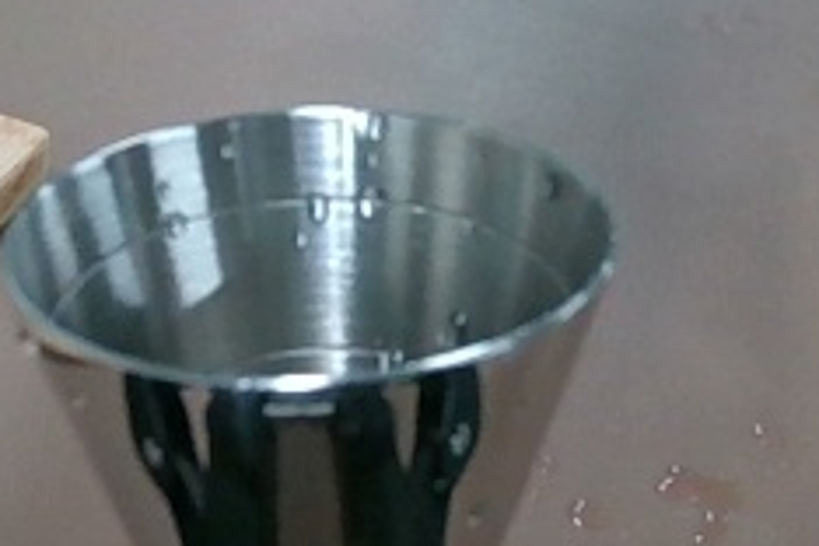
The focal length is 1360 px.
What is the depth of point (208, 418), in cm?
9.0
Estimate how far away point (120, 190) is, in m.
0.119
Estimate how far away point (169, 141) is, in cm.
12.2
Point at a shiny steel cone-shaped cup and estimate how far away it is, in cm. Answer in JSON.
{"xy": [306, 316], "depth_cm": 12.6}
